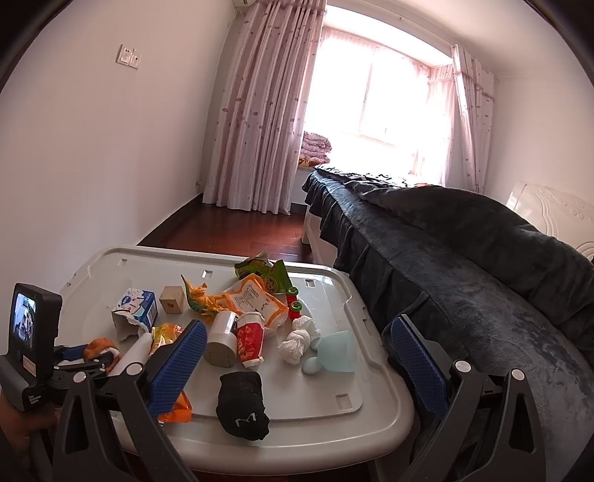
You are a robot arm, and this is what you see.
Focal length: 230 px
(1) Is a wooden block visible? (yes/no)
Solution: Yes.
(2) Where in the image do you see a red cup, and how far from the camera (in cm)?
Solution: (250,339), 28.6cm
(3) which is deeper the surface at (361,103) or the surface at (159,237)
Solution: Farther: the surface at (361,103)
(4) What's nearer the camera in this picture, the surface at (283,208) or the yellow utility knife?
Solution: I don't see the yellow utility knife anywhere in the frame.
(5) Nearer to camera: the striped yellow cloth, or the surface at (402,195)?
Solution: I don't see any striped yellow cloth in this image.
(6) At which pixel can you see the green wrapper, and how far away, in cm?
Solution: (266,273), 44.3cm
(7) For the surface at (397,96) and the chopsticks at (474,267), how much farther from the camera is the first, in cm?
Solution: I can't see the chopsticks here.
